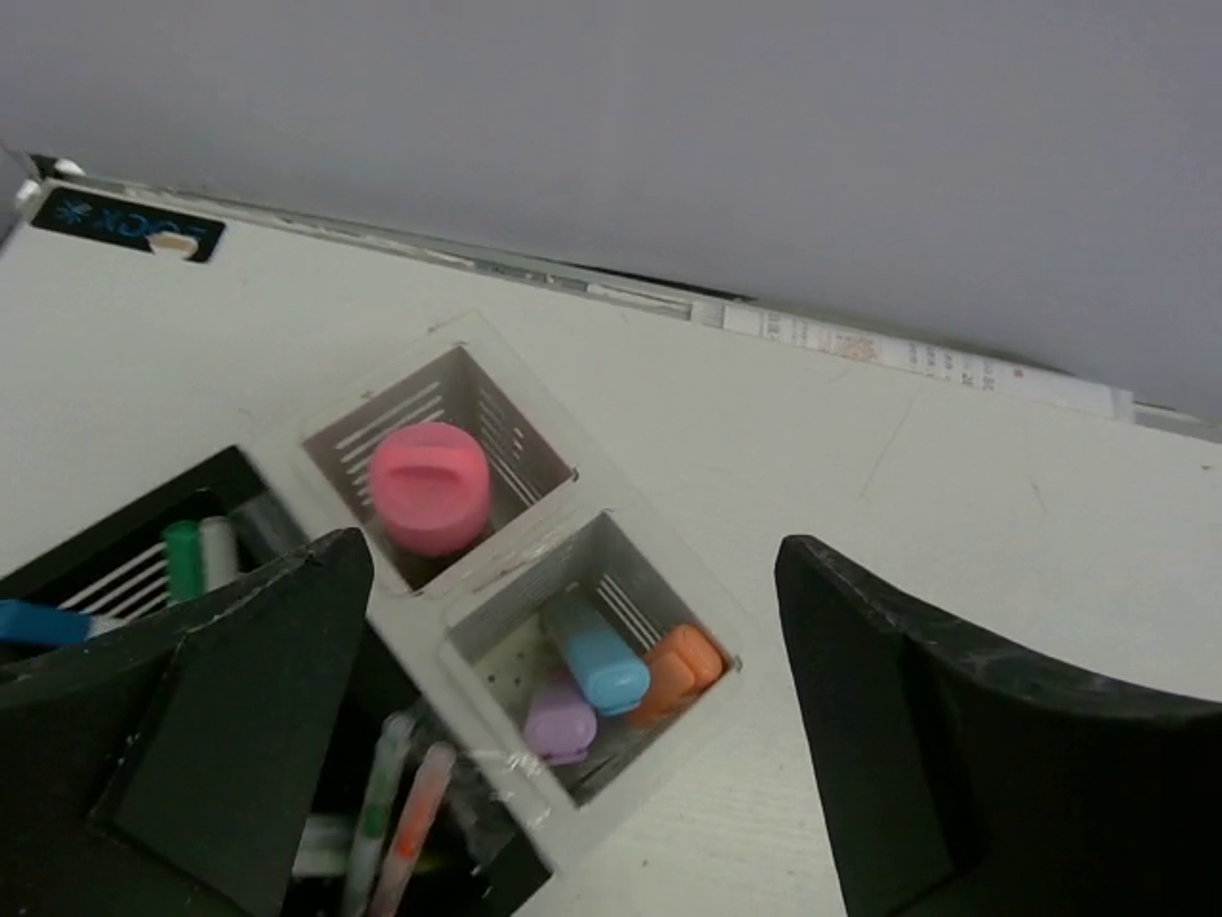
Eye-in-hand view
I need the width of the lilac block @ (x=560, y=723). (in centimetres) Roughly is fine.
Side to side, the width of the lilac block @ (x=560, y=723) is about 2cm.
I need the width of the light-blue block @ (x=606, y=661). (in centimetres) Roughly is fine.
Side to side, the width of the light-blue block @ (x=606, y=661) is about 2cm.
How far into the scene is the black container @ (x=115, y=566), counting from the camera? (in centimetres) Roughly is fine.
The black container @ (x=115, y=566) lies at roughly 26cm from the camera.
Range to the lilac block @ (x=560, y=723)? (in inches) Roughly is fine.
In this image, the depth of the lilac block @ (x=560, y=723) is roughly 10in.
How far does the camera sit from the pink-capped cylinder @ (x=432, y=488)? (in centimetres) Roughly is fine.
The pink-capped cylinder @ (x=432, y=488) has a depth from the camera of 25cm.
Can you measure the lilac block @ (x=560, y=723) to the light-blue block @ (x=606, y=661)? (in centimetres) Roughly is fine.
As the crow flies, the lilac block @ (x=560, y=723) to the light-blue block @ (x=606, y=661) is 3cm.
